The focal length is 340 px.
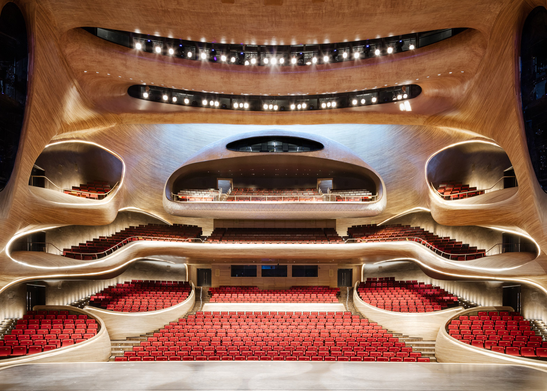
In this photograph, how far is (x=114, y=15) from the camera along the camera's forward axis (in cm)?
800

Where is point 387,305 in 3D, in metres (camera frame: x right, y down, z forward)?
(5.09, 4.91, 15.07)

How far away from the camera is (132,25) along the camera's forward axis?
848cm

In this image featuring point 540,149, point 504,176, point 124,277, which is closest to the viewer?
point 540,149

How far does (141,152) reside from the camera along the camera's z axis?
57.5 ft

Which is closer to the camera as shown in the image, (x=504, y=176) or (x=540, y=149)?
(x=540, y=149)

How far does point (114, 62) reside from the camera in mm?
9945

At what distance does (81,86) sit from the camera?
10.8 m

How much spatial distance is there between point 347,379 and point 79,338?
949 cm

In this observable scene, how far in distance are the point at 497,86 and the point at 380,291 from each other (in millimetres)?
11260

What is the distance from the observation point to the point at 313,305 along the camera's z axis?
16406 millimetres

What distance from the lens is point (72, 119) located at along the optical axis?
38.5ft

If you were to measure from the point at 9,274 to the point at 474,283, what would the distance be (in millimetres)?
19280

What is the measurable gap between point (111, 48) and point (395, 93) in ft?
31.3

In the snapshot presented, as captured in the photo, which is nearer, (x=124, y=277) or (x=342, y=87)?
(x=342, y=87)

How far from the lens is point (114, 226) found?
19125mm

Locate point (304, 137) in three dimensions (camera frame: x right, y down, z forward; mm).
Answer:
(1731, -3273, 19172)

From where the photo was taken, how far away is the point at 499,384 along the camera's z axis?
6.85m

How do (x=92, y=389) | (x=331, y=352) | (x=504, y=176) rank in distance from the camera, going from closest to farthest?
1. (x=92, y=389)
2. (x=331, y=352)
3. (x=504, y=176)

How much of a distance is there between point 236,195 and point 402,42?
1290cm

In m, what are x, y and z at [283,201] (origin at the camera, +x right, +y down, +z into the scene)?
(0.55, 0.32, 18.84)

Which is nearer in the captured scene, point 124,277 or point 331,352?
point 331,352

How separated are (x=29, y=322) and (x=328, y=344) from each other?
11279 mm
